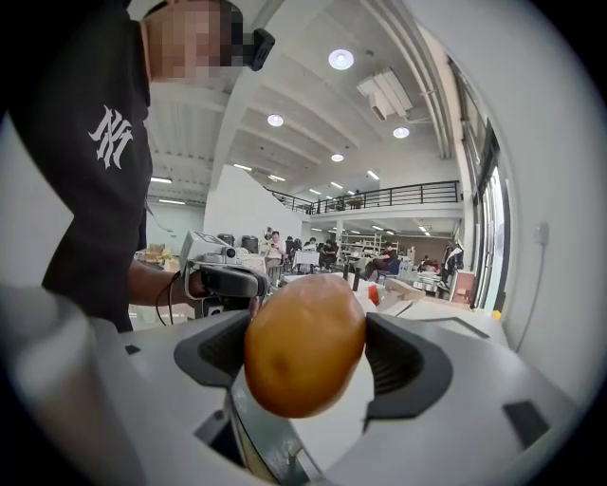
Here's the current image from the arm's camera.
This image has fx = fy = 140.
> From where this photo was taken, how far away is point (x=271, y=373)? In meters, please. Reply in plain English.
Somewhere near 0.07 m.
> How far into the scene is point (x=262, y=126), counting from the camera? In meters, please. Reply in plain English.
Point (x=262, y=126) sits about 4.49 m away.
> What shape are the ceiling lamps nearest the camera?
Round
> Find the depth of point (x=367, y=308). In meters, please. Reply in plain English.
Around 0.78 m.
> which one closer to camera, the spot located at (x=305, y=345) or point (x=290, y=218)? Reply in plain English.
The spot located at (x=305, y=345) is closer to the camera.
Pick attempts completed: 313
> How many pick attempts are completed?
313 pick attempts have been completed.
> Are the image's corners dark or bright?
The corners are dark, as in a round fisheye view.
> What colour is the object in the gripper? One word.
Orange
